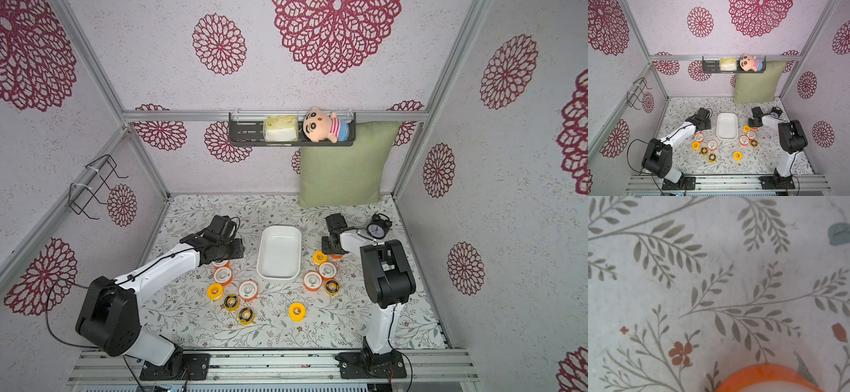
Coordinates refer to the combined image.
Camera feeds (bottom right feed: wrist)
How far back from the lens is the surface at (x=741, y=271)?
106 mm
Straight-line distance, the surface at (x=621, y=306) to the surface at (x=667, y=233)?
45 mm
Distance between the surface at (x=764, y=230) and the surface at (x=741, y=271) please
24 mm
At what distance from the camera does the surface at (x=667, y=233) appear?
111 mm
